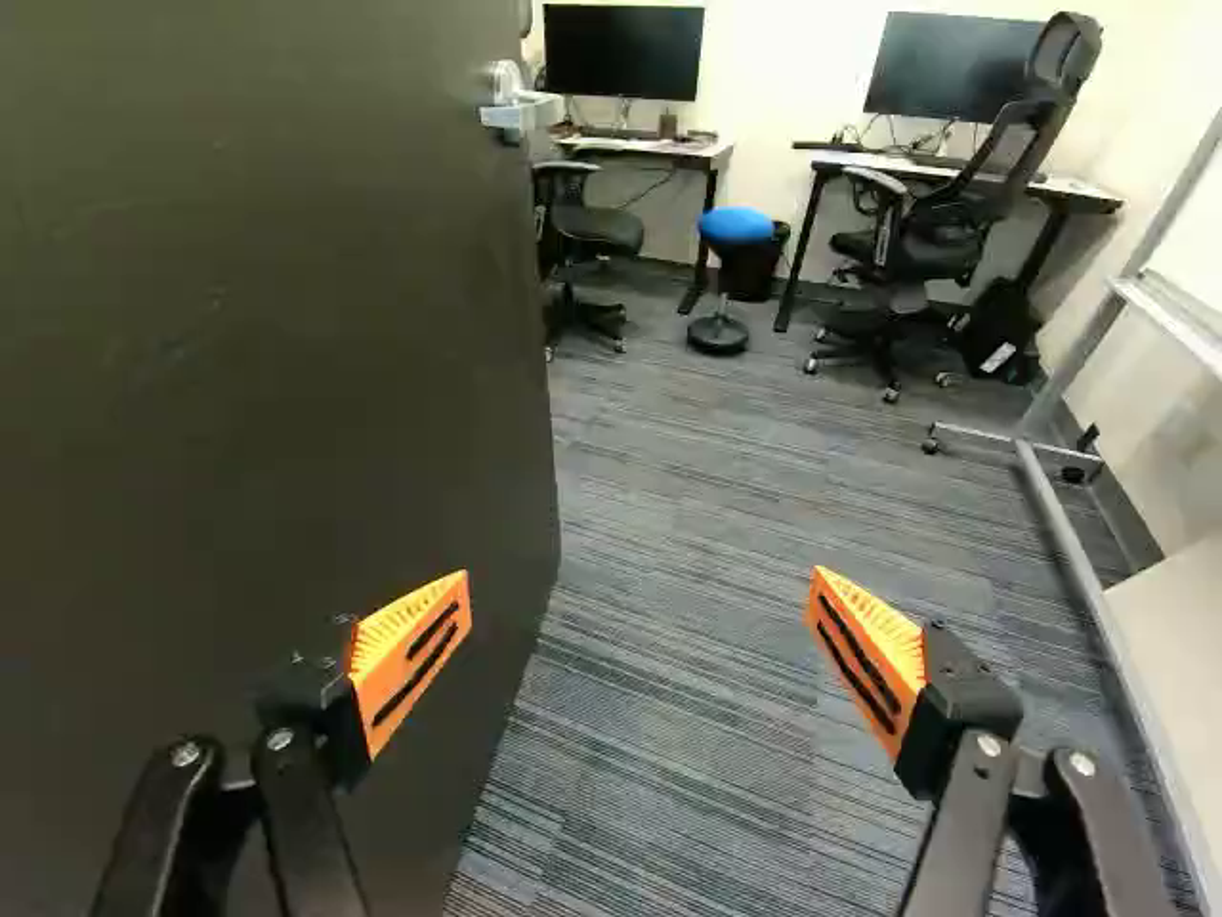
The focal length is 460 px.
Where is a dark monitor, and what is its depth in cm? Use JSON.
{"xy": [621, 52], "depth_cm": 225.0}
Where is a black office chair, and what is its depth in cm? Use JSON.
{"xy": [596, 230], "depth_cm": 187.7}
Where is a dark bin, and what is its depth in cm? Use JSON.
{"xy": [760, 268], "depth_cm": 264.7}
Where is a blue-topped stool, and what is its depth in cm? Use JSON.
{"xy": [736, 226], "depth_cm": 187.5}
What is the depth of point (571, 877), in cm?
78.9
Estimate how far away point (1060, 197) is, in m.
1.821
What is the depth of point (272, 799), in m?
0.092
